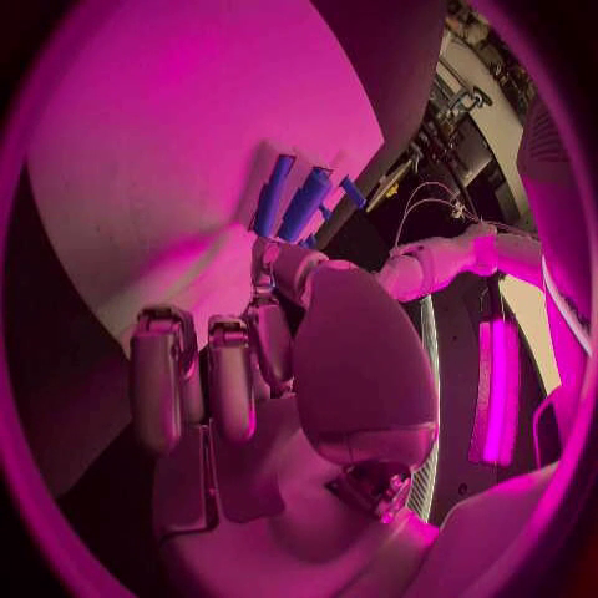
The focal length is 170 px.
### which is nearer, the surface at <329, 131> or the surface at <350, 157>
the surface at <329, 131>

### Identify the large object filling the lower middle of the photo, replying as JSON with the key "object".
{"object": "robotic hand"}

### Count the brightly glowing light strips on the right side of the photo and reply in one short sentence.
There is one brightly glowing light strip on the right side.

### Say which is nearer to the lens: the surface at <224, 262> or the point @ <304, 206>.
the point @ <304, 206>

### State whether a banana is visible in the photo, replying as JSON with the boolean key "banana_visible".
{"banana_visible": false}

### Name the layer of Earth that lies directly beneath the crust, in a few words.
The mantle

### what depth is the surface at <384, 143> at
25.2 centimetres

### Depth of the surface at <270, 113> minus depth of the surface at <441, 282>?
-25.0 centimetres

